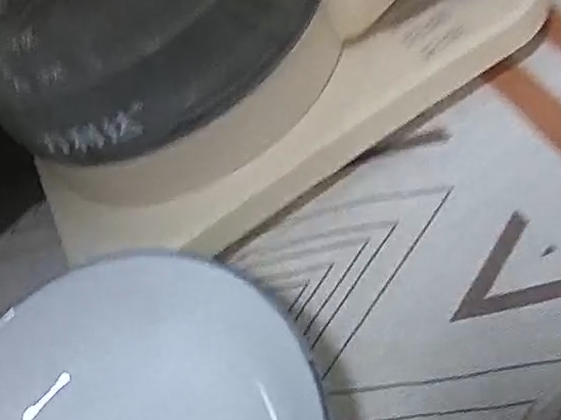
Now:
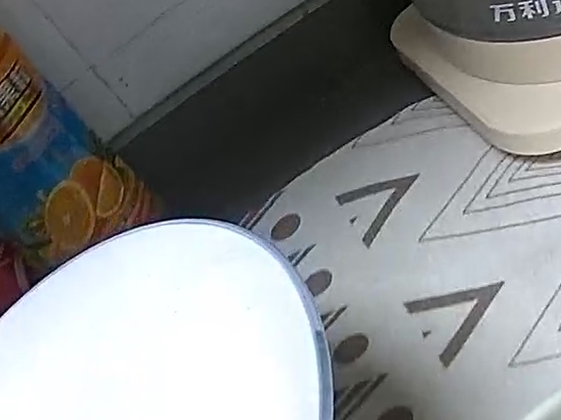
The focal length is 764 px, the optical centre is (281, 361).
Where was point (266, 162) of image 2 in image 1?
out of view
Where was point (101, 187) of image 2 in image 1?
out of view
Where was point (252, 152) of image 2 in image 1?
out of view
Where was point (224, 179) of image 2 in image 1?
out of view
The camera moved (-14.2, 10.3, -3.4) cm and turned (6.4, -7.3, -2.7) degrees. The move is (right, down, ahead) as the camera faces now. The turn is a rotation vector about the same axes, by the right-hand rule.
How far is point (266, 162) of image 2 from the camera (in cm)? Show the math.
Match in image 1: out of view, so can't triangulate
Depth by eye ≈ 43.3 cm
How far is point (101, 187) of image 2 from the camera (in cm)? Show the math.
Match in image 1: out of view, so can't triangulate
Depth by eye ≈ 39.5 cm
